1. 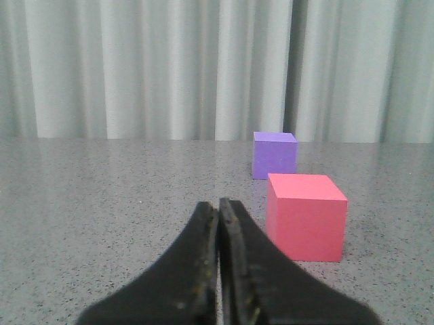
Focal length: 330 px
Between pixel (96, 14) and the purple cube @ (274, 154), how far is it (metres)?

Looks like 0.466 meters.

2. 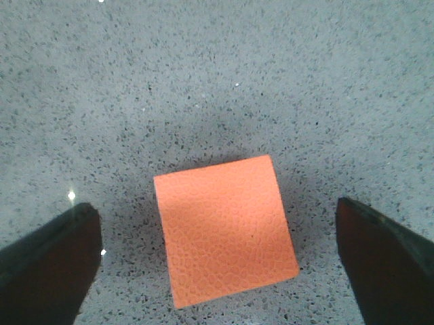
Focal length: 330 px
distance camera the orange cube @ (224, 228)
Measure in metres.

0.154 meters from the camera.

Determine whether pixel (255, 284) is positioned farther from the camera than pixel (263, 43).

no

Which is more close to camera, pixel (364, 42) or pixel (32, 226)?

That would be pixel (32, 226).

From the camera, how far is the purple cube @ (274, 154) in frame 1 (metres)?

About 0.482 meters from the camera.

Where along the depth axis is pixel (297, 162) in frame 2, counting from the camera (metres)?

Pixel (297, 162) in frame 2 sits about 0.232 meters away.

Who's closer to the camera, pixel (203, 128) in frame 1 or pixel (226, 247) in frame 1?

That's pixel (226, 247) in frame 1.

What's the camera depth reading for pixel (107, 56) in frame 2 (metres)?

Roughly 0.247 meters from the viewpoint.

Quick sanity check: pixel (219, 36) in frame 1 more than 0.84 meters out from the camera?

no

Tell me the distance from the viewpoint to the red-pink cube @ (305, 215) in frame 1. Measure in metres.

The depth is 0.289 meters.

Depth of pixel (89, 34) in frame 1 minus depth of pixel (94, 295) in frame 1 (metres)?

0.436 meters behind.

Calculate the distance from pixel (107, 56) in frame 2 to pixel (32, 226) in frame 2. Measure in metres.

It comes to 0.127 meters.

